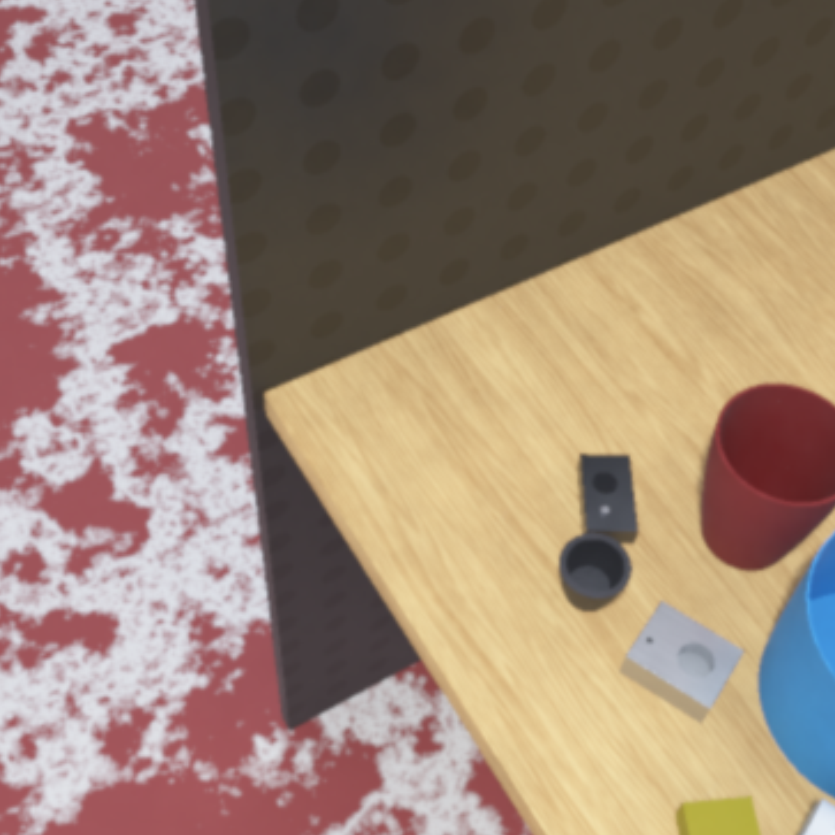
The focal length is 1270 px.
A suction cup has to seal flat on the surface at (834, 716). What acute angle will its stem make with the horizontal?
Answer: 0 deg
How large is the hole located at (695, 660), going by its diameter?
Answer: 25 millimetres
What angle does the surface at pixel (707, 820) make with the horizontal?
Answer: 0 deg
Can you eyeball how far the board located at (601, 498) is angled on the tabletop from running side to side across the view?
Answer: 90 deg
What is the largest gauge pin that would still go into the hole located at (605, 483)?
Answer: 19 millimetres
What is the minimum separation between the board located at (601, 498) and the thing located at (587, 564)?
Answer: 15 millimetres
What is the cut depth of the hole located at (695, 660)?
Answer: 15 millimetres
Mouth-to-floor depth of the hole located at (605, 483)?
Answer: 16 millimetres
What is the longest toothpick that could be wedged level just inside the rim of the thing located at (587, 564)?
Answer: 40 millimetres
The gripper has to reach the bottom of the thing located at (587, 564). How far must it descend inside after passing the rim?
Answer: 28 millimetres
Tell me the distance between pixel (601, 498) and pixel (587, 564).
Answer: 51 millimetres
